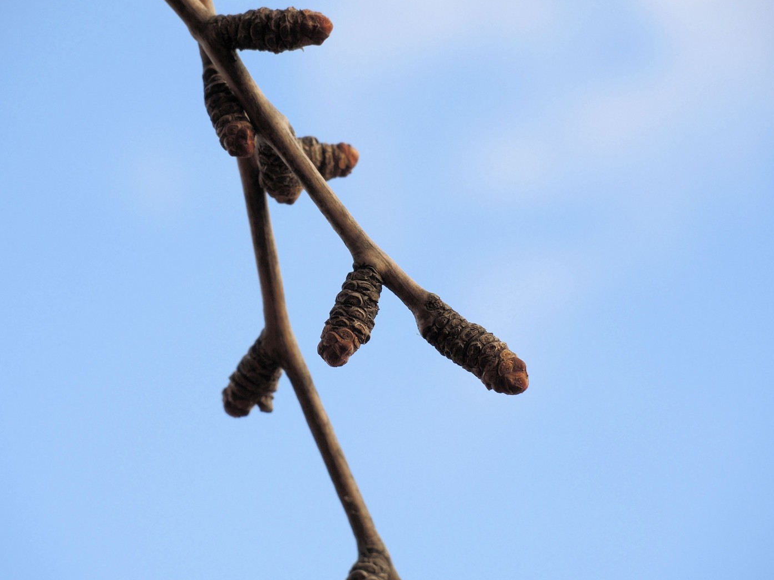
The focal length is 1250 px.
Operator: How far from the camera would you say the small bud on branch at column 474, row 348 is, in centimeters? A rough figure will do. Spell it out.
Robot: twenty-three centimetres
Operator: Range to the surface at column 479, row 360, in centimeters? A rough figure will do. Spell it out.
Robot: twenty-three centimetres
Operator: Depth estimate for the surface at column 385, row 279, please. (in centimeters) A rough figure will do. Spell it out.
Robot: twenty-four centimetres
